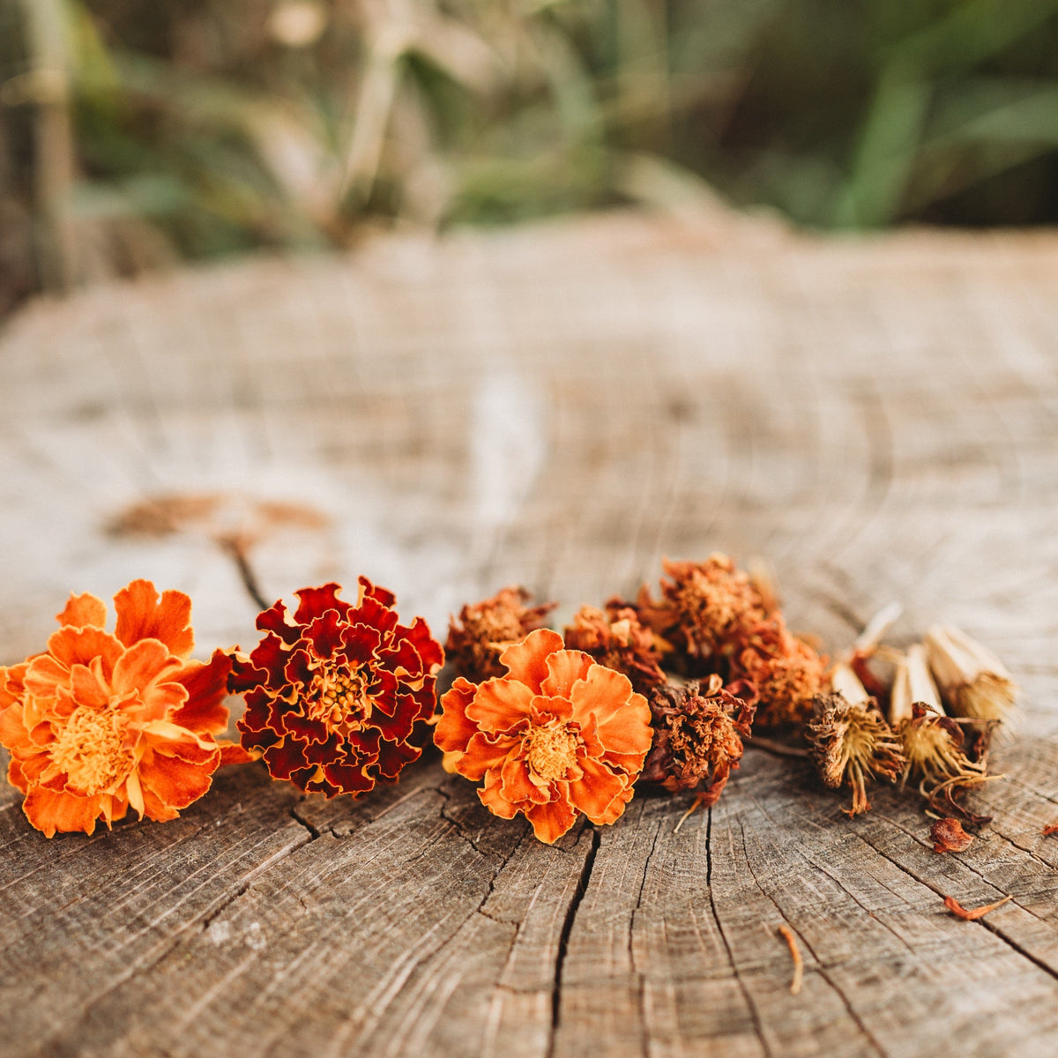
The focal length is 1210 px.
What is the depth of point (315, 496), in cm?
39.5
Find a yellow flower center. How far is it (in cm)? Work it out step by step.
Location: (93, 749)
Opposite edges: (91, 707), (94, 793)
Apparent span = sqrt((94 - 91)**2 + (793 - 707)**2) = 86 px
Actual span ~ 1.8 cm
Distance from the camera = focal length * actual span / apparent span = 1210 * 1.8 / 86 = 25.3 cm
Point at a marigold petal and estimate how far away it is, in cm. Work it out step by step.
Location: (204, 694)
Opposite edges: (199, 731), (213, 651)
Apparent span = sqrt((213 - 199)**2 + (731 - 651)**2) = 81 px
Actual span ~ 1.8 cm
Distance from the camera = focal length * actual span / apparent span = 1210 * 1.8 / 81 = 26.9 cm
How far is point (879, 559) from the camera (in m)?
0.360
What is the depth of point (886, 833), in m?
0.267
